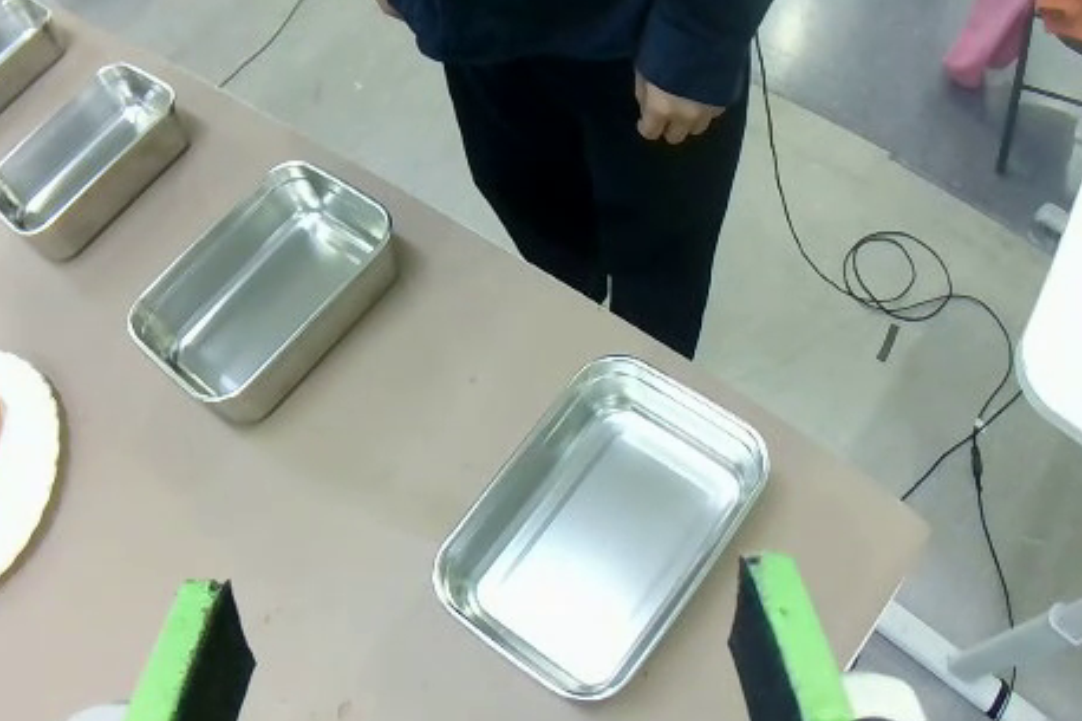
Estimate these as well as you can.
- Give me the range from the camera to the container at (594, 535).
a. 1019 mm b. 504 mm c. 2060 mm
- b. 504 mm
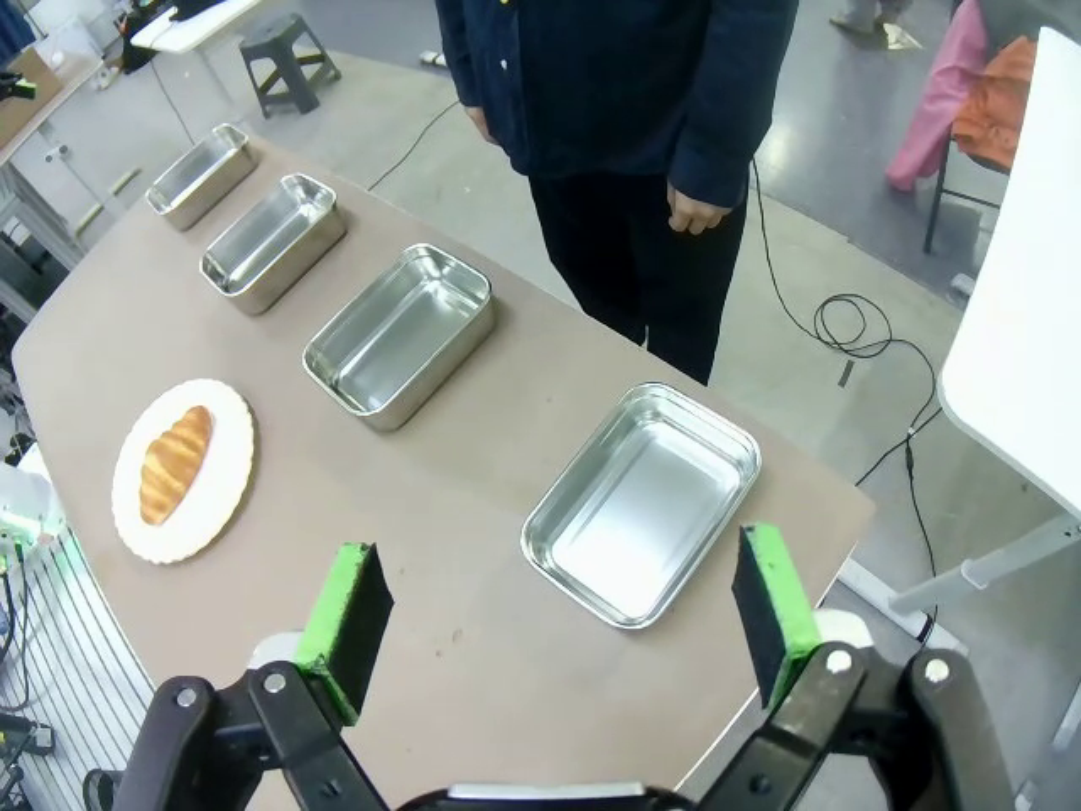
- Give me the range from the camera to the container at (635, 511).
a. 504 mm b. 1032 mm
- a. 504 mm
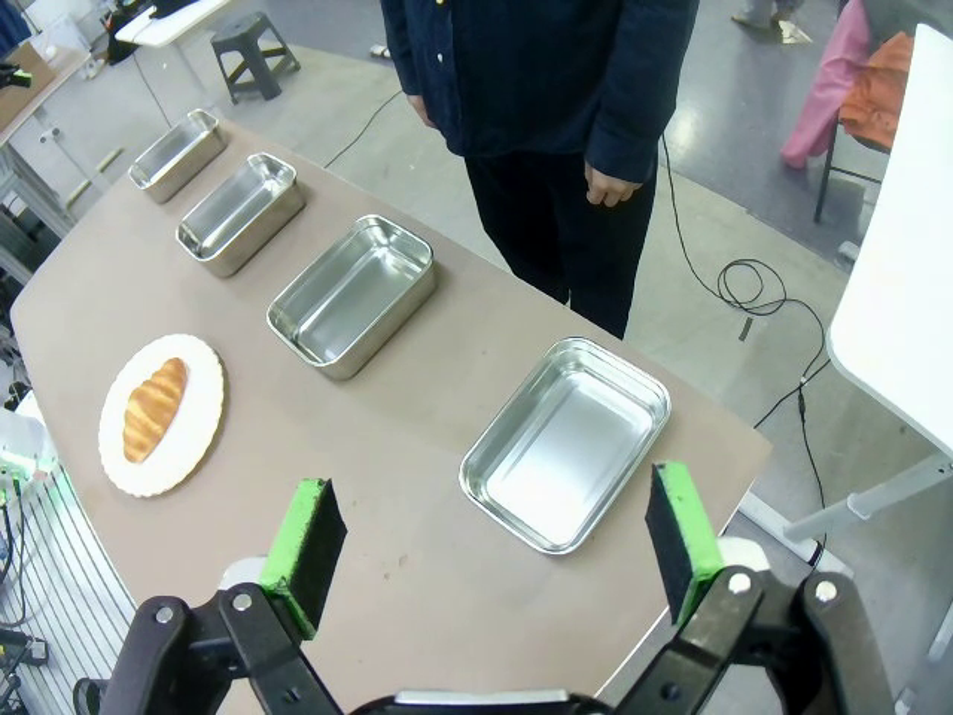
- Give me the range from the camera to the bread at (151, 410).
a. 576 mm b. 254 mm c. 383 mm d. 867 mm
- a. 576 mm
